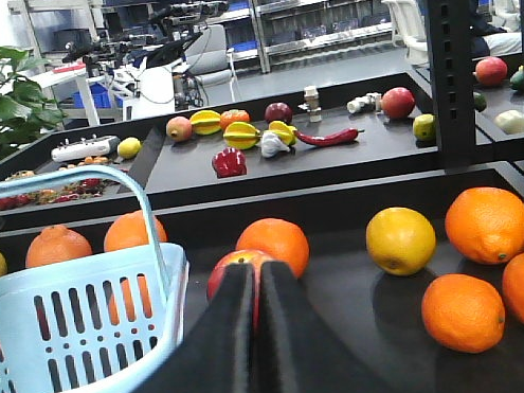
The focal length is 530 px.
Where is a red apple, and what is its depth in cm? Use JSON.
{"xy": [491, 69], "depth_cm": 141.7}
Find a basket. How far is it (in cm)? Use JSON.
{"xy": [28, 358], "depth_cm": 50.6}
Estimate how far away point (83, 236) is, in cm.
84.7
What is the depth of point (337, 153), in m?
1.199
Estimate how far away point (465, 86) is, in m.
0.766
